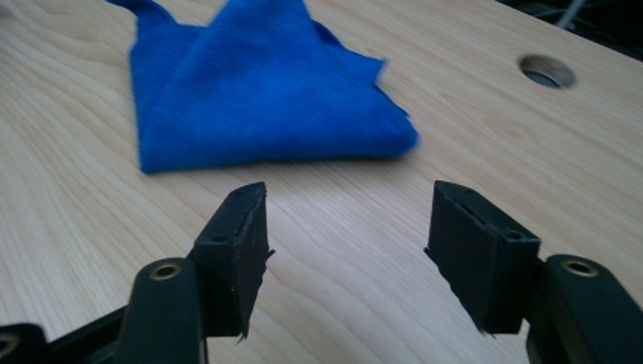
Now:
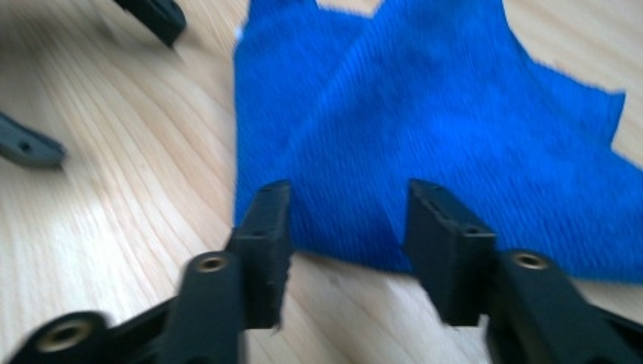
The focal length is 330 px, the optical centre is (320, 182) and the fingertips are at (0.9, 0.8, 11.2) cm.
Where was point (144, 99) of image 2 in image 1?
[70, 99]
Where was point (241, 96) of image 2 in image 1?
[136, 85]
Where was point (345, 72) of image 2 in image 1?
[190, 56]
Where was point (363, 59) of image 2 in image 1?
[201, 47]
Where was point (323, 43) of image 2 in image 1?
[180, 44]
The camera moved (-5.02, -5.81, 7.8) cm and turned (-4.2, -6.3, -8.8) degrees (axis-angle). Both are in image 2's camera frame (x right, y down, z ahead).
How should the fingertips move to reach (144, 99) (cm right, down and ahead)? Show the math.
Same point in image 1: (70, 99)
Lens distortion: small
Corrected for the turn = (70, 99) rotated by (4.2, 6.3, 8.8) degrees = (134, 46)
Parallax in y = 46 − 99 = -53 px
Pixels from centre = 46 − 182 = -136 px
Depth = (focal length × move down − pixels from centre × move ahead) / parallax = (330 × (-5.81) − (-136) × 7.8) / (-53) = (-1917.3 − (-1060.8)) / (-53) = -856.5 / (-53) = 16.2 cm
Right of the camera = (x − centre x) × depth / focal length = (144 − 320) × 16.2 / 330 = -8.6 cm
Down from the camera = (y − centre y) × depth / focal length = (99 − 182) × 16.2 / 330 = -4.1 cm
From the fingertips = (right, down, depth) − fingertips = (-8.6, -4.1, 16.2) − (0.9, 0.8, 11.2) = (-9.5, -4.9, 5.0) cm
Between the fingers? no
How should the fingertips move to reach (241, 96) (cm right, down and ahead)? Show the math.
Same point in image 1: (136, 85)
Lens distortion: small
Corrected for the turn = (136, 85) rotated by (4.2, 6.3, 8.8) degrees = (195, 40)
Parallax in y = 40 − 96 = -56 px
Pixels from centre = 40 − 182 = -142 px
Depth = (focal length × move down − pixels from centre × move ahead) / parallax = (330 × (-5.81) − (-142) × 7.8) / (-56) = (-1917.3 − (-1107.6)) / (-56) = -809.7 / (-56) = 14.5 cm
Right of the camera = (x − centre x) × depth / focal length = (241 − 320) × 14.5 / 330 = -3.5 cm
Down from the camera = (y − centre y) × depth / focal length = (96 − 182) × 14.5 / 330 = -3.8 cm
From the fingertips = (right, down, depth) − fingertips = (-3.5, -3.8, 14.5) − (0.9, 0.8, 11.2) = (-4.4, -4.6, 3.3) cm
Between the fingers? no
